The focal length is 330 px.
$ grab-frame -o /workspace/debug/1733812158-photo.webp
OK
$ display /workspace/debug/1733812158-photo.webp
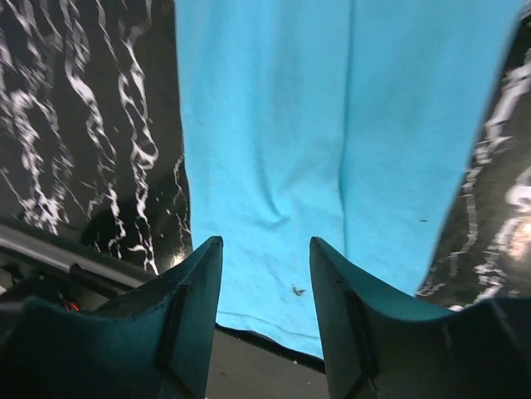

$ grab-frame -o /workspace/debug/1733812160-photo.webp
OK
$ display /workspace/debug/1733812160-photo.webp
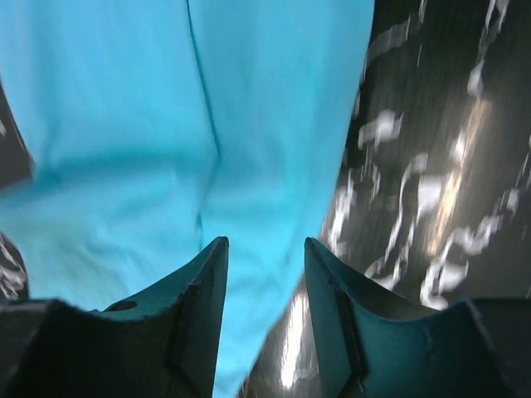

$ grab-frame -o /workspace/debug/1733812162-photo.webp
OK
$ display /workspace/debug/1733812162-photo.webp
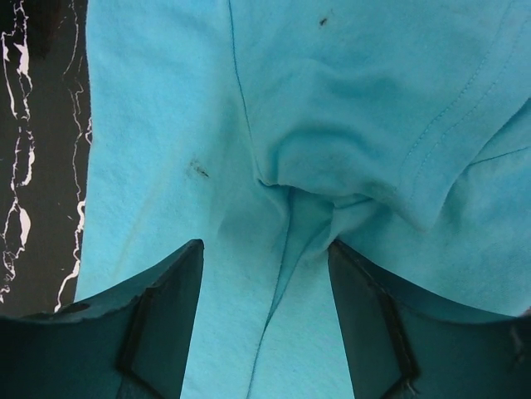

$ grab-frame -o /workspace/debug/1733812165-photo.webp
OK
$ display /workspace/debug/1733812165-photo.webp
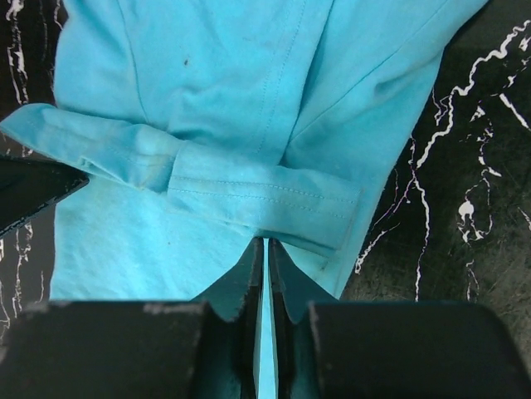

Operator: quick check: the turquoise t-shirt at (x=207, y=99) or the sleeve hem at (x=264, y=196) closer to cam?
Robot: sleeve hem
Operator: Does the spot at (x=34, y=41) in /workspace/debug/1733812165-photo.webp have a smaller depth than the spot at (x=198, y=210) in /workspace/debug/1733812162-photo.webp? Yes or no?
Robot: No.
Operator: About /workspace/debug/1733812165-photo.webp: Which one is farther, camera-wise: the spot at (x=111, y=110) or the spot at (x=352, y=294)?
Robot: spot at (x=111, y=110)
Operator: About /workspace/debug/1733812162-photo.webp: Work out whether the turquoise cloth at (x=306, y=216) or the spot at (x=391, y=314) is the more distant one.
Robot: turquoise cloth at (x=306, y=216)
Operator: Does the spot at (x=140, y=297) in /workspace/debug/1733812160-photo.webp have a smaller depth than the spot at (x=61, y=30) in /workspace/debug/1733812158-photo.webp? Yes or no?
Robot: Yes.
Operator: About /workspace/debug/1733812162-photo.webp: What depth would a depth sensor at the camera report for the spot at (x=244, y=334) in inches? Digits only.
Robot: 6.7
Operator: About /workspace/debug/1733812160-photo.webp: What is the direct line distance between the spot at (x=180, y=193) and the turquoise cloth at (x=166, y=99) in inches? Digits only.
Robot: 2.1
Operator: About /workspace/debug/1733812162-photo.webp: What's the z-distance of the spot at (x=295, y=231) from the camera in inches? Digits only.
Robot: 5.9
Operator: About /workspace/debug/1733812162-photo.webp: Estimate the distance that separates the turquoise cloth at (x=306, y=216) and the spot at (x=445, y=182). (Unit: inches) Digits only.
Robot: 2.3
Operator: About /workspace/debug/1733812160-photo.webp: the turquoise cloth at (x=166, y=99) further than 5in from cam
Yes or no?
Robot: Yes.
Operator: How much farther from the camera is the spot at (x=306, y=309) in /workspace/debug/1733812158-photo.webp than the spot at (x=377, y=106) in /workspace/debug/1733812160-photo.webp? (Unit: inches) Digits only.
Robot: 4.5
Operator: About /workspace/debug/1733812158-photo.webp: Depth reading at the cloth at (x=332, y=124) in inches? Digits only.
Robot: 8.4
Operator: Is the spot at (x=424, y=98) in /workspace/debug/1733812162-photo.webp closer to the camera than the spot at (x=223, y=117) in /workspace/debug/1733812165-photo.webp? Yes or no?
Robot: Yes.
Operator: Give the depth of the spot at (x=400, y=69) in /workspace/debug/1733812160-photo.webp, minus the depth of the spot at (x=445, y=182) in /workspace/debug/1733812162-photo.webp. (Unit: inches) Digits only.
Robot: 1.6
